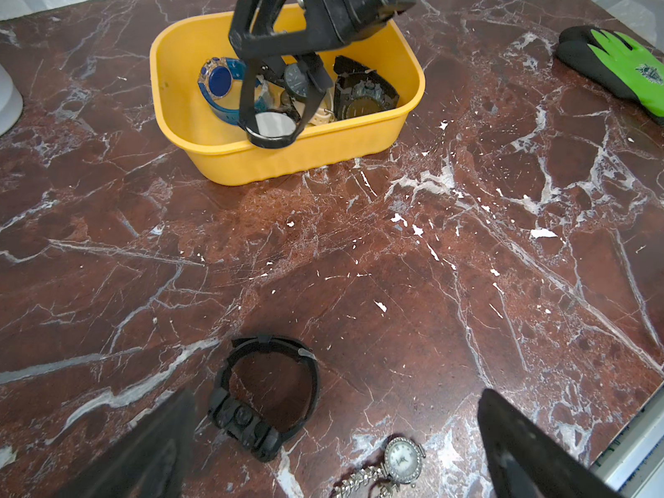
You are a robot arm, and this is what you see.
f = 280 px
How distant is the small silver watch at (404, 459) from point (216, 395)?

13.8 centimeters.

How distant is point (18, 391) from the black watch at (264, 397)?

18.1 centimeters.

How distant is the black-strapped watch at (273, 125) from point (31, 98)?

30.8 centimeters.

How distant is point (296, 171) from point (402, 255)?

13.4 centimeters.

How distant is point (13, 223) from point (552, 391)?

49.4 centimeters.

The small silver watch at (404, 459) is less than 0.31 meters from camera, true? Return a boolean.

True

